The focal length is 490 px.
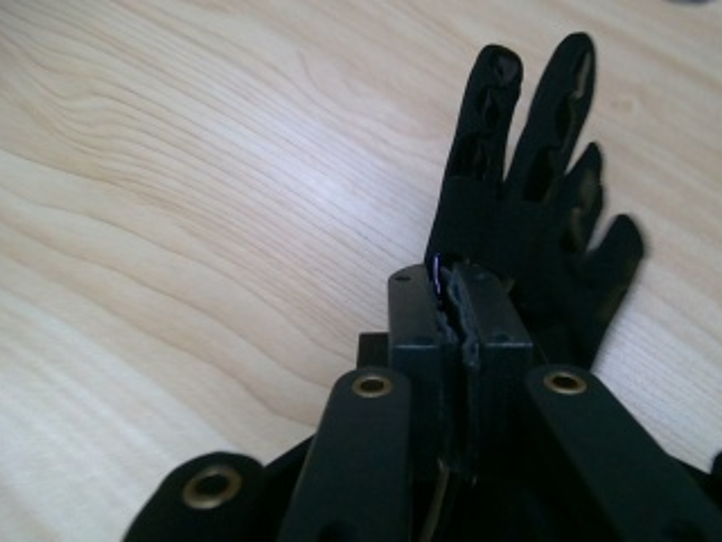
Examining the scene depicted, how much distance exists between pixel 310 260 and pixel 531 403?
133mm

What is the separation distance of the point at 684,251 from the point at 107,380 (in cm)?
22.1

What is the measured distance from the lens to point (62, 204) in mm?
204

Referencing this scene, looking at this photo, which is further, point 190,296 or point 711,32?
point 711,32

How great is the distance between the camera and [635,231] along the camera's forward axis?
7.28 inches

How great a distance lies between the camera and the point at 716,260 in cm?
18.2

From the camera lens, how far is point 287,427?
0.17m

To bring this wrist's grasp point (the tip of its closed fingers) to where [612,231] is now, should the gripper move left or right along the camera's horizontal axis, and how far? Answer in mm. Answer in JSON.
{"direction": "right", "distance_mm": 81}

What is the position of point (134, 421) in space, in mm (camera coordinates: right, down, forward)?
(-76, 51, 172)

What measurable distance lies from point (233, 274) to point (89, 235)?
0.197ft

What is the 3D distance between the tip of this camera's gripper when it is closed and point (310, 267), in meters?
0.09

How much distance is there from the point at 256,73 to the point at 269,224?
77 millimetres

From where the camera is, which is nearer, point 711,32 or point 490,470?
point 490,470

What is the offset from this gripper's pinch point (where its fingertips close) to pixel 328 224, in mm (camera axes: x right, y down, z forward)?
(-30, -25, 84)

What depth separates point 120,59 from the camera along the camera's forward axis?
23.0 centimetres

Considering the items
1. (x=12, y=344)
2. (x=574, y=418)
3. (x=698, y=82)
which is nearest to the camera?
(x=574, y=418)

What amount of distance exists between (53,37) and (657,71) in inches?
11.01

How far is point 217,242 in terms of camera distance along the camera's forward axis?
0.638 feet

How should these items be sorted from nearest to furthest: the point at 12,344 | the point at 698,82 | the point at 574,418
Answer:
the point at 574,418, the point at 12,344, the point at 698,82

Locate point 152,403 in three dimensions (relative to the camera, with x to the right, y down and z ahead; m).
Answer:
(-0.071, 0.045, 0.174)

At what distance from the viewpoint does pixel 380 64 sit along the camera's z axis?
0.22 m

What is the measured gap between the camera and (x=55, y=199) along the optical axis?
0.671 feet

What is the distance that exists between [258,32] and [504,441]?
0.724 ft

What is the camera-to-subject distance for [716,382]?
0.17 meters

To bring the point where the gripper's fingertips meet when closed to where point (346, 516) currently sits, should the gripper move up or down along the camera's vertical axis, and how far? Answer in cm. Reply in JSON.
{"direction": "down", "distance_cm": 1.8}

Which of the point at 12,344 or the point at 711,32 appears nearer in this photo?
the point at 12,344

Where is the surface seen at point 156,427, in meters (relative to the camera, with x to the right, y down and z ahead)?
(-0.068, 0.053, 0.170)
